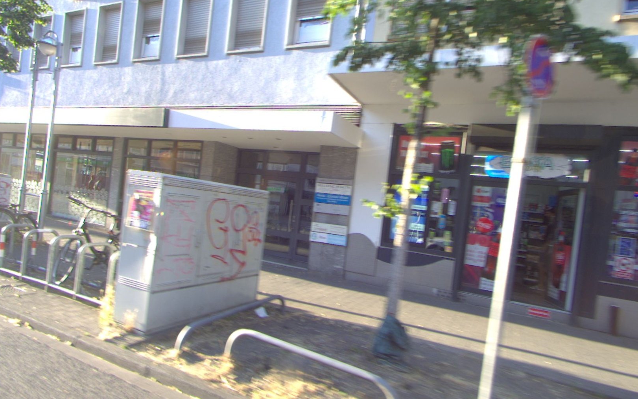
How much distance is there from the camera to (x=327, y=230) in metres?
8.53

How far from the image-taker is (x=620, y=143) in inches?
249

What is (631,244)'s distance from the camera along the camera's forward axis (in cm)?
620

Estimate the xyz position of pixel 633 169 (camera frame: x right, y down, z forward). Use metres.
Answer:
(5.07, -0.46, 6.24)

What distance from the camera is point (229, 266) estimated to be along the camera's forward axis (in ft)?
16.7

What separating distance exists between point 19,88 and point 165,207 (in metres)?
14.6

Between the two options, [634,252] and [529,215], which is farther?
[529,215]

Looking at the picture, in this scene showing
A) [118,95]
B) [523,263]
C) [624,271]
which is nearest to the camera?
[624,271]

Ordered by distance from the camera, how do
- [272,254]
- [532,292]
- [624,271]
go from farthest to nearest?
[272,254], [532,292], [624,271]

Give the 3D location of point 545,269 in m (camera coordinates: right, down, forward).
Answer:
(5.17, 1.55, 8.76)

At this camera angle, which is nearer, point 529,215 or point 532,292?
point 532,292

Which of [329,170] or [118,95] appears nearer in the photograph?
[329,170]

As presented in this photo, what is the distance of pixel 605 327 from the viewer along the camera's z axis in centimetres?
620

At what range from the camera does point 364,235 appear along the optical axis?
816 centimetres

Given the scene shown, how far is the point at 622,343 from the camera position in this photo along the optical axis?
18.7ft

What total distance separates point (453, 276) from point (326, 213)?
2.90 meters

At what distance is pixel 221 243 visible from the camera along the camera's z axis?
4.94 m

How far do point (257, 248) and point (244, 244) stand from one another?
298 mm

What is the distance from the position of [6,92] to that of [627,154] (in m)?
19.1

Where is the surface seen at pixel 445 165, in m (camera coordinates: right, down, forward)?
(2.44, -0.63, 7.48)

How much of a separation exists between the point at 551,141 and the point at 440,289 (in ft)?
10.4

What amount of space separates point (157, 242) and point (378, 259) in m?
4.99

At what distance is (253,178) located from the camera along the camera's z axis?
11709 millimetres
